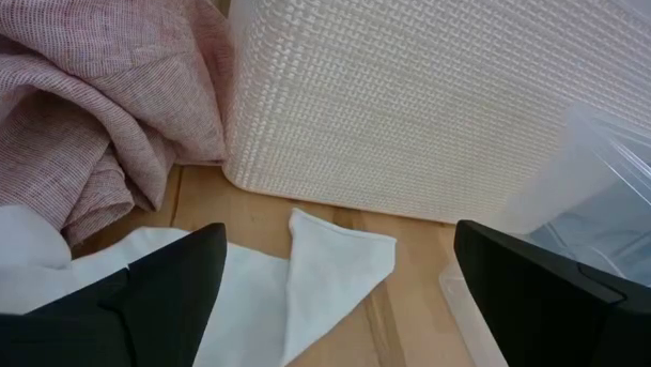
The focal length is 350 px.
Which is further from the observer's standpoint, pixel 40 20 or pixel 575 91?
pixel 575 91

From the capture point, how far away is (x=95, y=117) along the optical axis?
5.71 inches

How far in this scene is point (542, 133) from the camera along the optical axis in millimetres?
238

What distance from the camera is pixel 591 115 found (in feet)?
0.763

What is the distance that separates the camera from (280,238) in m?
0.222

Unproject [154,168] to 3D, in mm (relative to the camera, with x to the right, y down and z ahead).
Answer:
(-84, -7, 169)

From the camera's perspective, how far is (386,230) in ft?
0.901

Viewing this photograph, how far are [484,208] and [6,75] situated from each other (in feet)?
1.034

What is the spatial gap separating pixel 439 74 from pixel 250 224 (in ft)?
0.464

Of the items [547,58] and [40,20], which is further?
[547,58]

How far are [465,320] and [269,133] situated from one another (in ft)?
0.605

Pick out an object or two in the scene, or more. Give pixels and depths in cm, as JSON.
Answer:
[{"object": "white cloth", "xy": [296, 274], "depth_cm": 19.9}]

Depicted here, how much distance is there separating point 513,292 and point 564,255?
0.335 metres

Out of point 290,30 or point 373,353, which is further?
point 373,353

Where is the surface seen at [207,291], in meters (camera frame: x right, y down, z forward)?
(-0.031, 0.028, 0.091)

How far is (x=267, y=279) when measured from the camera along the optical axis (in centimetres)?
19.3

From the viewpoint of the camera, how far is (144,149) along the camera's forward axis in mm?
158

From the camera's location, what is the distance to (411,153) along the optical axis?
0.764ft
